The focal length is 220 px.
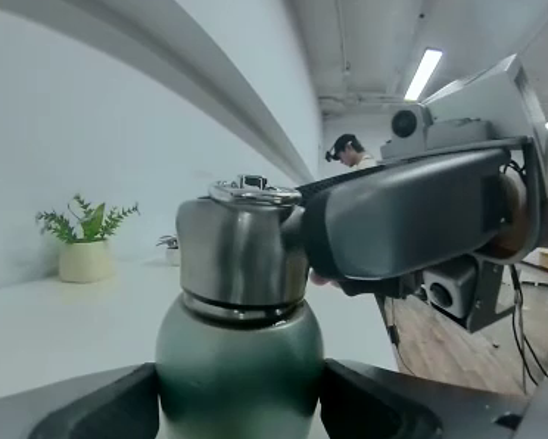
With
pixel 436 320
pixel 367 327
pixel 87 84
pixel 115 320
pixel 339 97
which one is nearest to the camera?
pixel 115 320

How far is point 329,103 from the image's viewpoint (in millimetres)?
3997

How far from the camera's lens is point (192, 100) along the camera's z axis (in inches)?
31.34

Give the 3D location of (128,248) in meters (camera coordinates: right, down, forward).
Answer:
(-0.408, 0.072, 0.543)

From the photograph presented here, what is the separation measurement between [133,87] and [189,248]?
0.710 m

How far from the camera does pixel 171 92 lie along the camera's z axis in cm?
68.0

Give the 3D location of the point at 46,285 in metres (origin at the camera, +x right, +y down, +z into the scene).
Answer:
(-0.421, 0.107, 0.273)

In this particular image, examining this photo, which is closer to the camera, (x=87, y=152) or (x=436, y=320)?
(x=87, y=152)

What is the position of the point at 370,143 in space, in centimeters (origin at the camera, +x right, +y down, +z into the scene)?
(193.0, -153.5, 436.6)

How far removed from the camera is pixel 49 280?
295mm

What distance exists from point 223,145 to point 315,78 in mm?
3069

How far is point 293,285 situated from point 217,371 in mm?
35

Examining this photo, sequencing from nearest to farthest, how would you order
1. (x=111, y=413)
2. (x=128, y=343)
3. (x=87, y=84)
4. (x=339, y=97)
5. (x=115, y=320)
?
(x=111, y=413) < (x=128, y=343) < (x=115, y=320) < (x=87, y=84) < (x=339, y=97)

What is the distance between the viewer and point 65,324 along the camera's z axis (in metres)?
0.178

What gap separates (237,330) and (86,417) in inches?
1.86

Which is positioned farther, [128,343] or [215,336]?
[128,343]

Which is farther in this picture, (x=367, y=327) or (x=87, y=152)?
(x=87, y=152)

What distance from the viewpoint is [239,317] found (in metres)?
0.060

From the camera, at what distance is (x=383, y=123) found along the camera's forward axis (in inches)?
168.10

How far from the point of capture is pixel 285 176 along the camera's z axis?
2.262 m

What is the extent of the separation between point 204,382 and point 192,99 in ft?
3.128

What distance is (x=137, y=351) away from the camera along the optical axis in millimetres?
168
